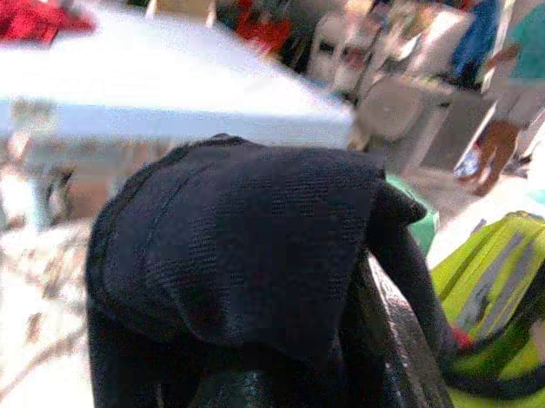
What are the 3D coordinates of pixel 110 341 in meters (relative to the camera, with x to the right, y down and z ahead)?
(-0.034, 0.029, 0.074)

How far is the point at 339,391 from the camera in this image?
0.213ft

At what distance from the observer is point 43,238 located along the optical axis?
118.0 centimetres

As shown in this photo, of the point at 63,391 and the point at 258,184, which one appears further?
the point at 63,391

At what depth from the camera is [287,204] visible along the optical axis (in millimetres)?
62

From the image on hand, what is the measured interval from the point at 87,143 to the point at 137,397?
12.61 inches

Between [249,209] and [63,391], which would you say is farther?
[63,391]

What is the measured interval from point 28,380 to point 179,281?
40.58 inches

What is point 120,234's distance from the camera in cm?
7.6

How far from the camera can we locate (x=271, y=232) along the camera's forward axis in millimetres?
60

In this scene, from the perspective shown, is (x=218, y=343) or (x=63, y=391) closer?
(x=218, y=343)

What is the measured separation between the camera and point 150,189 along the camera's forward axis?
0.079m

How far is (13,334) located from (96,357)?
3.556 ft

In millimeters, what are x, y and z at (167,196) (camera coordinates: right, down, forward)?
(-22, -2, 73)

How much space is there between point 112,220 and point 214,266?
0.108 ft

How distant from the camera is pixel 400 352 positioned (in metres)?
0.062

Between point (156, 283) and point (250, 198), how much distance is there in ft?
0.080

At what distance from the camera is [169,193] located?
73 millimetres

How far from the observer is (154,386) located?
78 millimetres

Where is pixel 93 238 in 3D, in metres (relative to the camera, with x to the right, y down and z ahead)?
(-0.041, 0.008, 0.080)
